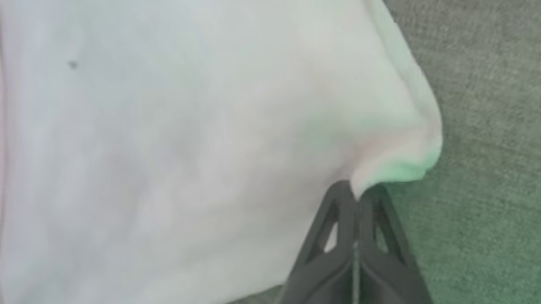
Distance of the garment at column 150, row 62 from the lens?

Roughly 11.4 cm from the viewpoint.

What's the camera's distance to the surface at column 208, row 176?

Looks like 11.1 cm.

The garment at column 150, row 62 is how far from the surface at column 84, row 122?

My estimate is 2.2 cm.

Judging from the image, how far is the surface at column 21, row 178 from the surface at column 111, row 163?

Looks like 2.4 cm.

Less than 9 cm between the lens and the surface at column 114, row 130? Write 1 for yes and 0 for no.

0

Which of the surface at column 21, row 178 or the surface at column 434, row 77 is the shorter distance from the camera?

The surface at column 434, row 77 is the nearer one.

